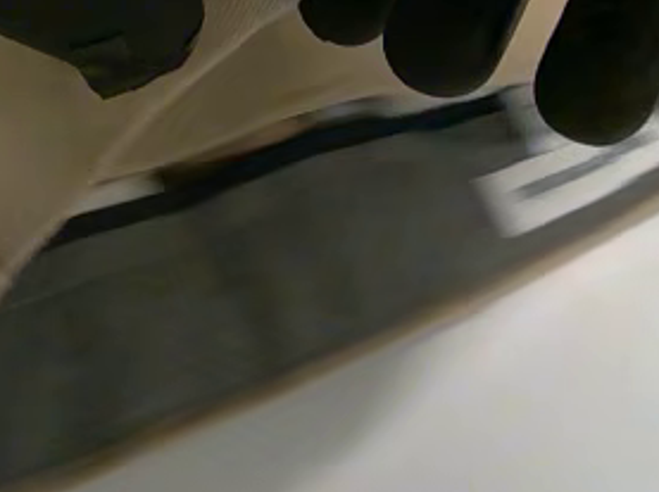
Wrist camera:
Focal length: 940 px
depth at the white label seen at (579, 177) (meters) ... 0.256
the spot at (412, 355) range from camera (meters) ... 0.210
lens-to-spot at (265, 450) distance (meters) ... 0.189
